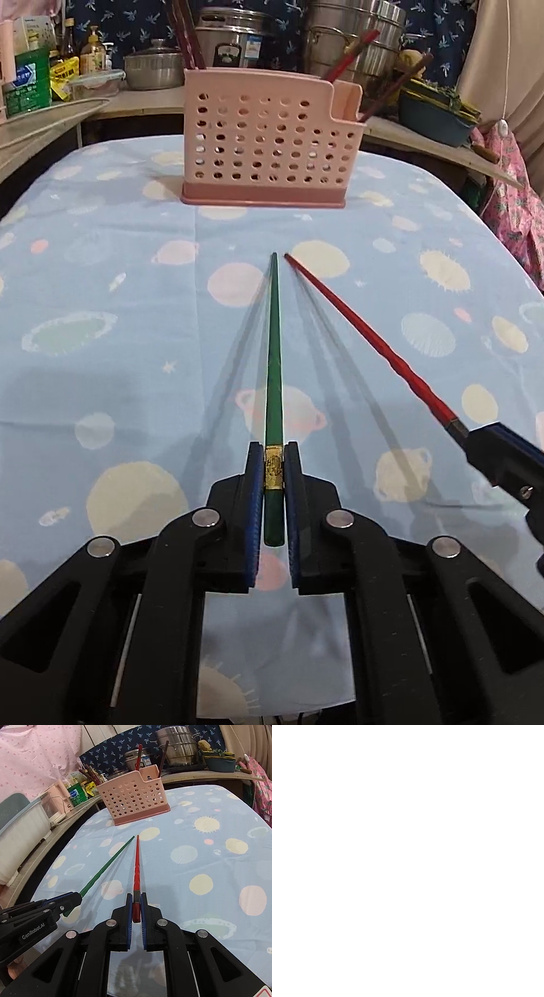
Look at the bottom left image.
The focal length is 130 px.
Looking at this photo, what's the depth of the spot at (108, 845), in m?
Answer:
About 0.340 m.
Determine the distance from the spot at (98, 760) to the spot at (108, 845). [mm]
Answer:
About 1265 mm.
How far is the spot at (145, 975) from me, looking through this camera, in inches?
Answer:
About 4.1 in.
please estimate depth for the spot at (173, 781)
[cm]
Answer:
About 59.0 cm.
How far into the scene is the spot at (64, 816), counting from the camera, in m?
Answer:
About 0.632 m.
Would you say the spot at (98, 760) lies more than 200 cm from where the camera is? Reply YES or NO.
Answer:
NO.
